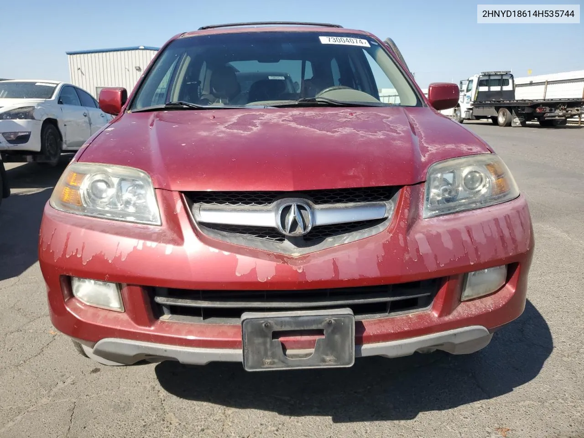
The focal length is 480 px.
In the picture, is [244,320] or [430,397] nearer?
[244,320]

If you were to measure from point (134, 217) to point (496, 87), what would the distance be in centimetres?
2601

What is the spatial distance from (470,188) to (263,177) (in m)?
0.84

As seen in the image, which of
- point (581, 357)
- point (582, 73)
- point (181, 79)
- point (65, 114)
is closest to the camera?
point (581, 357)

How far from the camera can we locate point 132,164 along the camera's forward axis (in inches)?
73.9

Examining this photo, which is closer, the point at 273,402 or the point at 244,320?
the point at 244,320

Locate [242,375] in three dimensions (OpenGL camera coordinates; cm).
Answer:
(-24, -74, -228)

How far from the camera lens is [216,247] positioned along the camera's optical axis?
1653mm

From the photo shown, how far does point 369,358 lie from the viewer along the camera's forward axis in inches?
94.7

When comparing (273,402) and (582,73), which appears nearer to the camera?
(273,402)

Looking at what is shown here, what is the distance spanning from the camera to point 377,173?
1788 mm

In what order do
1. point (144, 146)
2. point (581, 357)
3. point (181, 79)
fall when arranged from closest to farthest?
point (144, 146), point (581, 357), point (181, 79)

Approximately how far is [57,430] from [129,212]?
0.94 meters

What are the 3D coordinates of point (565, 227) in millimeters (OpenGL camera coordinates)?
(2682, -83, -4719)

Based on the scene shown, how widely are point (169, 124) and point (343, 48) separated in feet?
4.91

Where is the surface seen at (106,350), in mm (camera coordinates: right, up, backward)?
(-678, -482, -1767)

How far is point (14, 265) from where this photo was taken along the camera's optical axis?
3.92 meters

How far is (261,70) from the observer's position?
3016 mm

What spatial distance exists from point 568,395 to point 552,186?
542 cm

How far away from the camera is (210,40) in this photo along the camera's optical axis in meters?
3.19

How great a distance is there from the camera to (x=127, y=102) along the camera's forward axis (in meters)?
2.82

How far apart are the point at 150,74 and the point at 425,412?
8.05ft

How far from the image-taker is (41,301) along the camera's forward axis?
3205 millimetres
